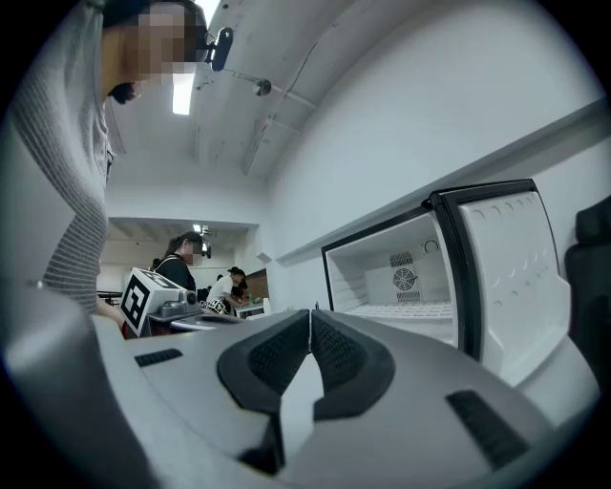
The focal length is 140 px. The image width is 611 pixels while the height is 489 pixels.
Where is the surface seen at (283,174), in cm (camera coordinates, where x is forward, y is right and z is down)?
(217.1, -41.0, -107.7)

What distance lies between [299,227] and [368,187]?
96.6 cm

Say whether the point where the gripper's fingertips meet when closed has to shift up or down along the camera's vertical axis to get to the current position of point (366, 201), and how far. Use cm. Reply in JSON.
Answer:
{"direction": "up", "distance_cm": 33.9}

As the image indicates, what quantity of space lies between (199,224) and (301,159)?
1.925 m

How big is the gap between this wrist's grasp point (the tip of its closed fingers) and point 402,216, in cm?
33.2

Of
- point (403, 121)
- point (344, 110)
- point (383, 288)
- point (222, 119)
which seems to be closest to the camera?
point (383, 288)

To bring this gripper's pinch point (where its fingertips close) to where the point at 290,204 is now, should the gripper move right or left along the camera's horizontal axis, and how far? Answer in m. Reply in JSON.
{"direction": "left", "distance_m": 0.236}

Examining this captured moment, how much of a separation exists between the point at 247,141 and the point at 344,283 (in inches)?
105.54

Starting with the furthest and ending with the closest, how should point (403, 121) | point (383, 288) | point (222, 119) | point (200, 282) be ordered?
point (200, 282)
point (222, 119)
point (403, 121)
point (383, 288)

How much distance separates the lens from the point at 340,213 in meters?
1.192

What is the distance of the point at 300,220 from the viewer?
5.596ft

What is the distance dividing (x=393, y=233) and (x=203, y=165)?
311.7cm

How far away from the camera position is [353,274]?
583 mm

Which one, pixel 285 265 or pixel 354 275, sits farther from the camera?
pixel 285 265

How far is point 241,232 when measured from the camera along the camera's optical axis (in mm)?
4707

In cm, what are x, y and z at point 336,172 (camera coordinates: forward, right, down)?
(121.9, 25.0, -62.4)

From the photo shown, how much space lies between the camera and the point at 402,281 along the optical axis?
47.9cm

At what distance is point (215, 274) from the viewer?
5.017 metres

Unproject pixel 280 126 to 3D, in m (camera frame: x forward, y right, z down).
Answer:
(1.742, -0.411, -1.658)

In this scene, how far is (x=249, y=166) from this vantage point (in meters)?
2.381

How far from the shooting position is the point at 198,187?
6.567 ft

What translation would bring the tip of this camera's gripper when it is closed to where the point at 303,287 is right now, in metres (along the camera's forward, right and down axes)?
(1.719, -0.066, 0.550)

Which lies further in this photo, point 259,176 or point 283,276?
point 259,176

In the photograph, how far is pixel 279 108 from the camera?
1.455 m

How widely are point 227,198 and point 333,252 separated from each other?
95.46 inches

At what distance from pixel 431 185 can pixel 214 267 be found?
6.385 metres
